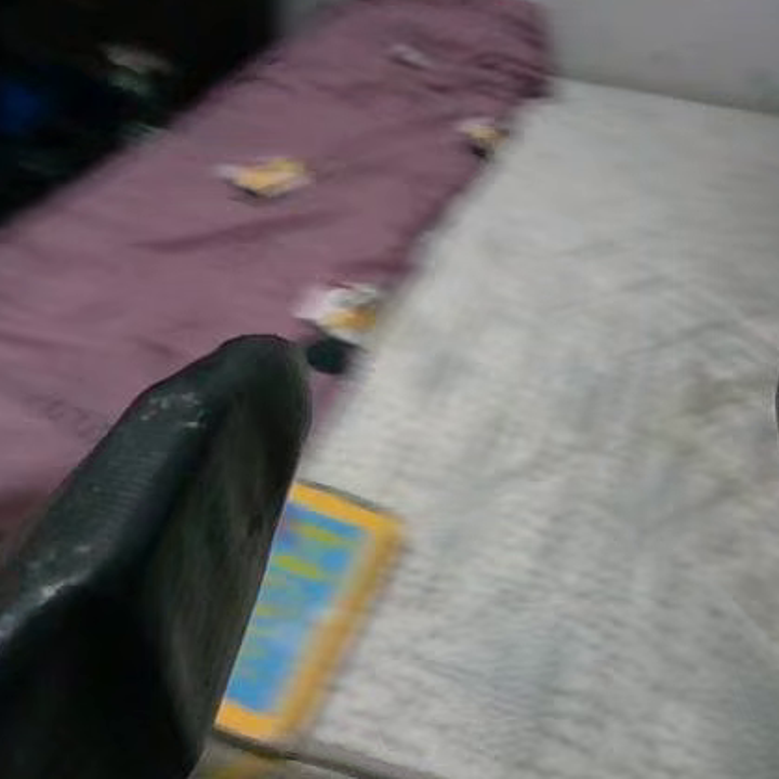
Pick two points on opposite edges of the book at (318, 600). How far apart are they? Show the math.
Real size ≈ 16.3 cm
Endpoints: (271, 740), (353, 497)
Size in the image = sqrt((353 - 271)^2 + (740 - 497)^2) = 256 px
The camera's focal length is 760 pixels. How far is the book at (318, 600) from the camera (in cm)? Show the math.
Depth = focal length * real size / size in the image = 760 * 16.3 / 256 = 48.4 cm
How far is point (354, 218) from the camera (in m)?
0.87
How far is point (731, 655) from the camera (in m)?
0.49
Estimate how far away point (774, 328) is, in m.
0.82
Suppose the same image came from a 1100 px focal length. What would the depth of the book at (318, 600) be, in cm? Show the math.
Depth = focal length * real size / size in the image = 1100 * 16.3 / 256 = 70.0 cm
